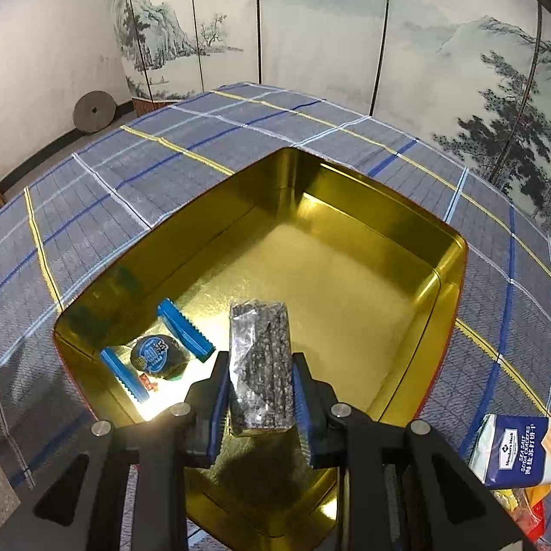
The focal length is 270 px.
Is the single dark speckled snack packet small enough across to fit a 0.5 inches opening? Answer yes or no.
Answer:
no
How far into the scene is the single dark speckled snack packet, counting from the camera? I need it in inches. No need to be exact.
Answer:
4 inches
